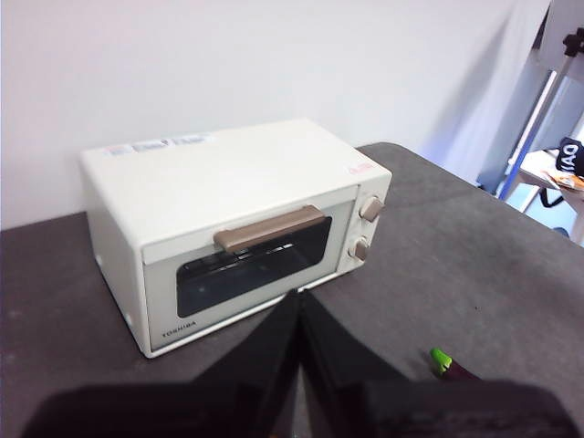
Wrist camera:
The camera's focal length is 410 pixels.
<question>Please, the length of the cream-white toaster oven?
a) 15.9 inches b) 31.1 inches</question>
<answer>a) 15.9 inches</answer>
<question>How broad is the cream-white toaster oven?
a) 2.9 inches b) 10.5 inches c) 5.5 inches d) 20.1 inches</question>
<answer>b) 10.5 inches</answer>
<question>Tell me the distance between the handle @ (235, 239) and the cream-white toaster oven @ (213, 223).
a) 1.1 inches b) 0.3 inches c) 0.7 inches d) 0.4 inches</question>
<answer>a) 1.1 inches</answer>
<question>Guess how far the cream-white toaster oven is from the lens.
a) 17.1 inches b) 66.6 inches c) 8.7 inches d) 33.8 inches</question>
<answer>a) 17.1 inches</answer>
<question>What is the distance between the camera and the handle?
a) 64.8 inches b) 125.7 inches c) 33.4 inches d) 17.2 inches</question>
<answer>d) 17.2 inches</answer>
